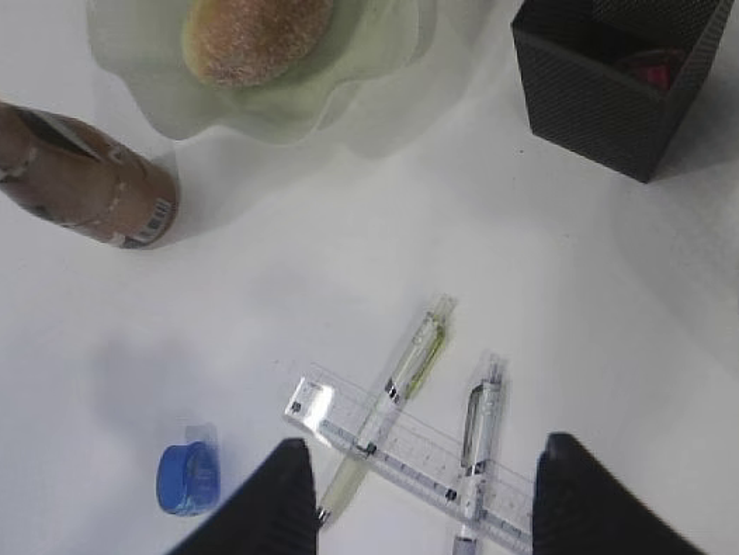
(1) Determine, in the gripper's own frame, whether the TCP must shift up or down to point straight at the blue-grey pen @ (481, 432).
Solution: It's down in the gripper's frame.
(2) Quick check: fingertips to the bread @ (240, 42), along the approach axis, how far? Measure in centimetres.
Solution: 31.7 cm forward.
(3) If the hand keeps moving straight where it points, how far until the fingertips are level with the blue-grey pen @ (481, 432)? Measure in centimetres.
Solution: About 20.6 cm.
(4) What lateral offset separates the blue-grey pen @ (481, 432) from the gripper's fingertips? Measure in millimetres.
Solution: It comes to 36 mm to the right.
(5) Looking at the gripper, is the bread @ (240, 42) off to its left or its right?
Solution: Left.
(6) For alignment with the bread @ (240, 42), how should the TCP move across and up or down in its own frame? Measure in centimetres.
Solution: It's 9.3 cm to the left and 4.9 cm up.
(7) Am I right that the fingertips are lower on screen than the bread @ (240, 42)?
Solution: Yes.
